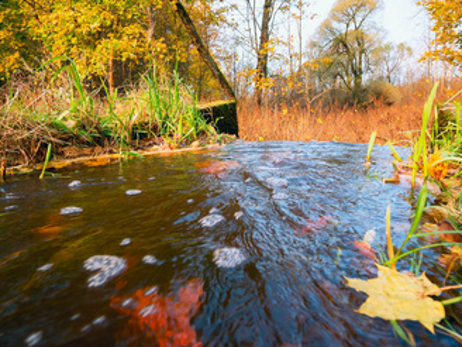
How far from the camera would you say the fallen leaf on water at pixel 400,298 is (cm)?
42.1 cm
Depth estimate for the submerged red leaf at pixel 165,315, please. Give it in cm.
40.6 cm
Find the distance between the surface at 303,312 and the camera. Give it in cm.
40.5 cm
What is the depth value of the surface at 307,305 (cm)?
41.5 cm
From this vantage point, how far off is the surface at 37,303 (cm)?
42.7 cm
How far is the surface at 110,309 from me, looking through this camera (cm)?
41.8 cm
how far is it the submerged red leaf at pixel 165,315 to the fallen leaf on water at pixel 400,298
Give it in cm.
31.2 cm
